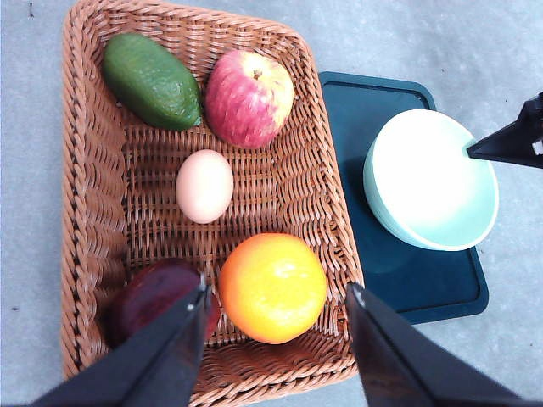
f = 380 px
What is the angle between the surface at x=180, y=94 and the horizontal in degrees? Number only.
33
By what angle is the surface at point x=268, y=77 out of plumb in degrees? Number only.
73
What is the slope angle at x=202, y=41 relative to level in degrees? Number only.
68
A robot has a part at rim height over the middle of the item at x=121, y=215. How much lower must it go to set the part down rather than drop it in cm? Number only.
5.6
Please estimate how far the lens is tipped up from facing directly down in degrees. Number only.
27
